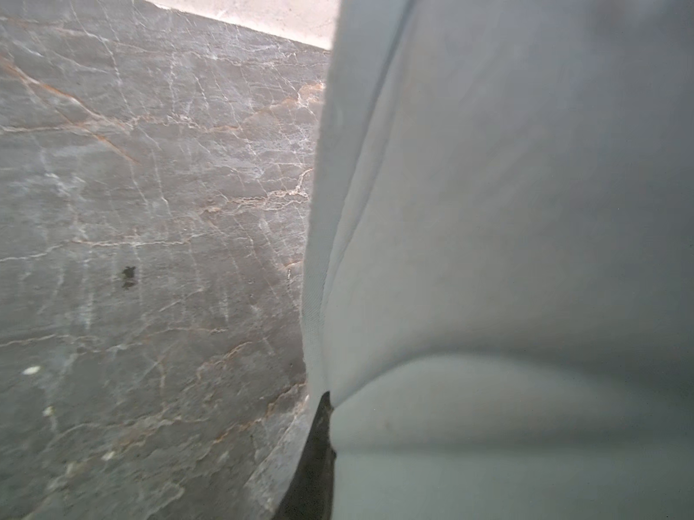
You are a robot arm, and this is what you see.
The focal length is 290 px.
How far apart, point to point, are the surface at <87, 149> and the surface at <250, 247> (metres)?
Straight line: 0.081 m.
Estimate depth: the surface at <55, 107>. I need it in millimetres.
It's about 129 mm away.
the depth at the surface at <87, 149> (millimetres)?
128 mm.
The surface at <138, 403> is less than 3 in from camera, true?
No
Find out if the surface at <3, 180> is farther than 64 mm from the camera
Yes
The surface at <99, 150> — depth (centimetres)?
About 13.0 cm from the camera.
